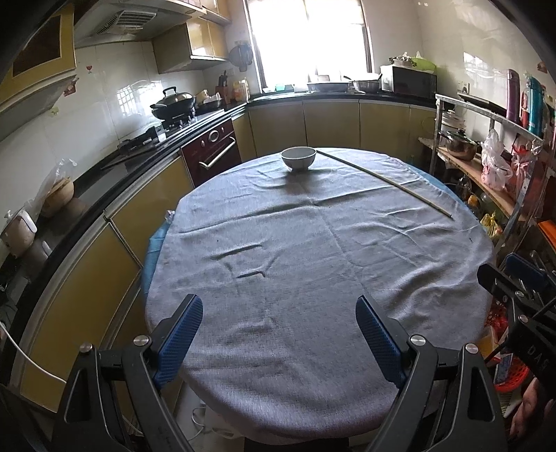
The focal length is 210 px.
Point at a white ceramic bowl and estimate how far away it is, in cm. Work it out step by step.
Location: (298, 158)
Opposite edges: (281, 159), (314, 159)
Size in the image = 314 − 281 = 33 px
True size ≈ 10.1 cm
Distance = focal length × true size ÷ size in the image = 210 × 10.1 ÷ 33 = 64.3 cm
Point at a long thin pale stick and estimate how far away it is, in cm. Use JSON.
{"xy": [385, 180], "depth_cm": 55.3}
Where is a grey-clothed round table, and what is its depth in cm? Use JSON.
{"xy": [312, 277], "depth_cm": 35.1}
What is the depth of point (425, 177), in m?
0.552
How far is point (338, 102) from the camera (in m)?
1.290
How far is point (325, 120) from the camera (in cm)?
139.6
